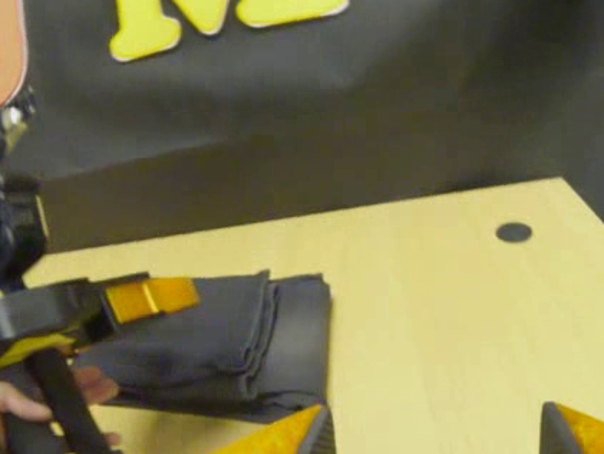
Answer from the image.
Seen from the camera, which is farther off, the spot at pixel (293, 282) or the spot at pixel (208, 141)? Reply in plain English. That's the spot at pixel (208, 141).
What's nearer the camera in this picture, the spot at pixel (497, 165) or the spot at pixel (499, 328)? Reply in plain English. The spot at pixel (499, 328).
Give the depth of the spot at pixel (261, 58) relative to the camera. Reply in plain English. Around 628 millimeters.
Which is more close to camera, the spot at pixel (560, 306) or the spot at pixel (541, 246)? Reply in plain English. That would be the spot at pixel (560, 306).
